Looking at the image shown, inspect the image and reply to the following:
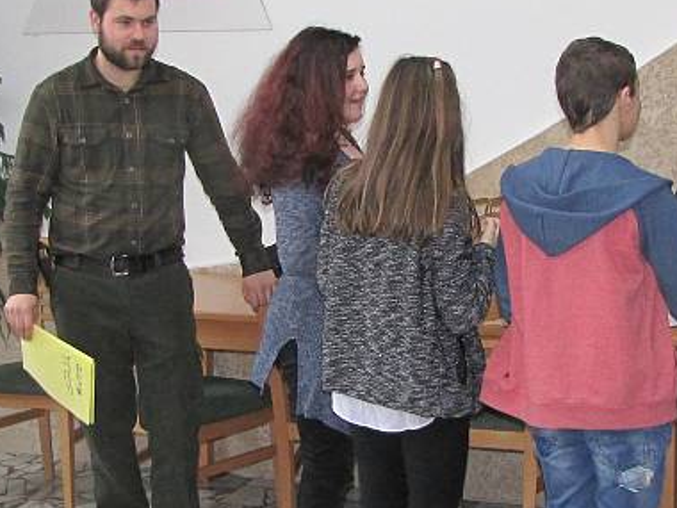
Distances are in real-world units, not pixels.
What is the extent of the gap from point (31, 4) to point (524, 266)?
2887 millimetres

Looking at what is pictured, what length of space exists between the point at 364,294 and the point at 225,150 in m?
1.17

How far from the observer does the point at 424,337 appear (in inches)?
101

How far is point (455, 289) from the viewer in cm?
257

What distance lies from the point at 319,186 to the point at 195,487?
1104 mm

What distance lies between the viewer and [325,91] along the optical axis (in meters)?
2.93

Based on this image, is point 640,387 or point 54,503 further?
point 54,503

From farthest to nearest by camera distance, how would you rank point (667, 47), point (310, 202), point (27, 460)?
1. point (27, 460)
2. point (667, 47)
3. point (310, 202)

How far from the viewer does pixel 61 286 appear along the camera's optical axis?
3.54 meters

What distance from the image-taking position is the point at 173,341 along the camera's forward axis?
3.55 m

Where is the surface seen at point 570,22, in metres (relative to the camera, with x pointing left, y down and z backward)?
(-0.71, -0.70, -4.20)

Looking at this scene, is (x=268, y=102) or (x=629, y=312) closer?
(x=629, y=312)

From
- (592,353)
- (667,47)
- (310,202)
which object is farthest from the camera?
(667,47)

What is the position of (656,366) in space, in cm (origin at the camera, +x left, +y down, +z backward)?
(-58, 21, -254)

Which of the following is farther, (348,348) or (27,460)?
(27,460)

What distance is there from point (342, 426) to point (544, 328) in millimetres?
562

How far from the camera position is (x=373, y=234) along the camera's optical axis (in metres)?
2.58

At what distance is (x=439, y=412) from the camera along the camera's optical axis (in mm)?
2581

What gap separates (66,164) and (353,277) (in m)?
1.17

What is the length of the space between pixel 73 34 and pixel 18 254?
5.11ft

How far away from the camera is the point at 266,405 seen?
162 inches

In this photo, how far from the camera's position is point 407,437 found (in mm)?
2654

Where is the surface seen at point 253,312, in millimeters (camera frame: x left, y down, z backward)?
(245, 170, -4006)
